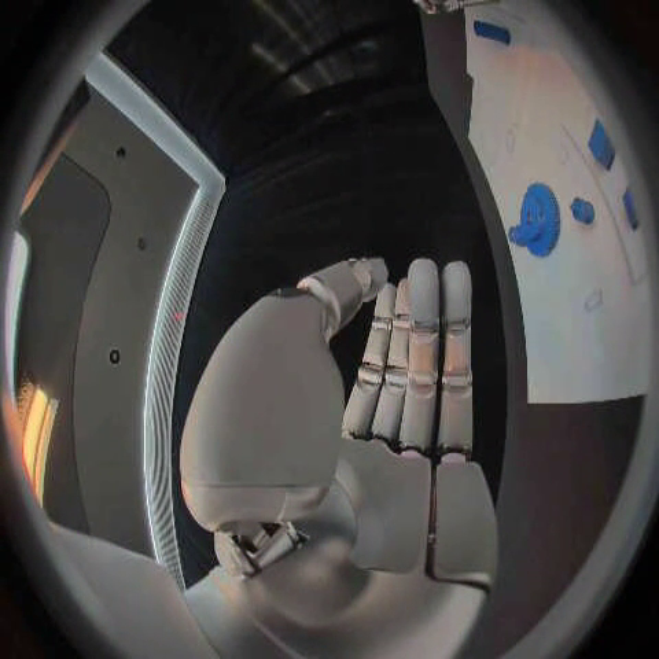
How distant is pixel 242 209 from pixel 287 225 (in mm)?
605

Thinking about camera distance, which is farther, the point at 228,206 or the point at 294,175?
the point at 228,206

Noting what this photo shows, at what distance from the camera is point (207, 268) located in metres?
1.314

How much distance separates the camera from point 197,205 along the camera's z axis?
51.19 inches

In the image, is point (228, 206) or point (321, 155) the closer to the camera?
point (321, 155)

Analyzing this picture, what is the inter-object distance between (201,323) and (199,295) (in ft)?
0.751

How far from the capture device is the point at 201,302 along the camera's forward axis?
1.274 m

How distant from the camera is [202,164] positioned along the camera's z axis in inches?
47.56

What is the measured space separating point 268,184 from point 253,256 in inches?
17.85

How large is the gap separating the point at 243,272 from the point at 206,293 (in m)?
0.496

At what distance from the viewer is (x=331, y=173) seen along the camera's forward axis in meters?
0.816

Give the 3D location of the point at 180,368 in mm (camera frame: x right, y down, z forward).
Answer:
(-1290, 265, 1256)

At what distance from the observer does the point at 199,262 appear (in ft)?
4.700

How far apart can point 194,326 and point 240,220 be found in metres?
0.778

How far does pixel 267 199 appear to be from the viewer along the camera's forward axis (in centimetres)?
105.0

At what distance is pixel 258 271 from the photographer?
3.140 feet

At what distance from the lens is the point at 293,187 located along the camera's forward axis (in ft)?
3.093

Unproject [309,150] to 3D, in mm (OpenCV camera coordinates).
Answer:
(-139, -887, 935)

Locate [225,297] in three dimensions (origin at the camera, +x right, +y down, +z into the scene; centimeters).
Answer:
(-69.3, -17.0, 108.7)

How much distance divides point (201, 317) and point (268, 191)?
0.906m
